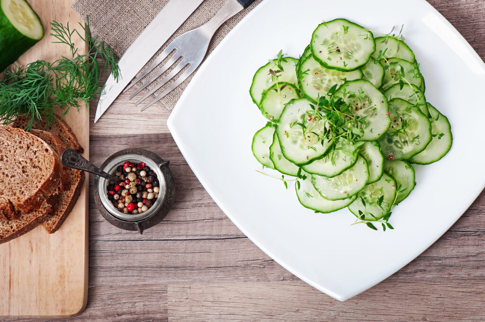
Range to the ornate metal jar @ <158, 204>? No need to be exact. 327 mm
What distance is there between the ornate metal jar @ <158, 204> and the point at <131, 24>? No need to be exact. 149 mm
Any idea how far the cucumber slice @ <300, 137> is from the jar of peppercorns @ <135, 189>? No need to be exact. 131 mm
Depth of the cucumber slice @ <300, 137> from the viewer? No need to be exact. 296 mm
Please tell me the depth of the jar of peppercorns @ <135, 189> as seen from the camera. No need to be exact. 329 mm
